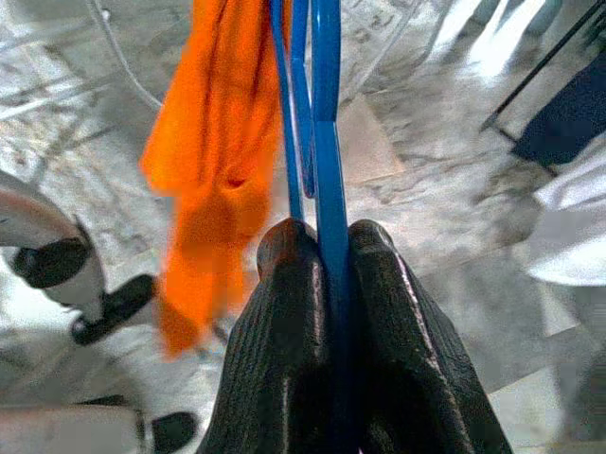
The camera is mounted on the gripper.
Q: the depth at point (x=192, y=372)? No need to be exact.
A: 30 in
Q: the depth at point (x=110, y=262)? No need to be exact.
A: 33 in
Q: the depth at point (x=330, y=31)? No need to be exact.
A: 3 in
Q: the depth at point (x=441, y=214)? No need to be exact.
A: 40 in
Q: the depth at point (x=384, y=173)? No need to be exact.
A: 41 in
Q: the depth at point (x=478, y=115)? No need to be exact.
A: 47 in
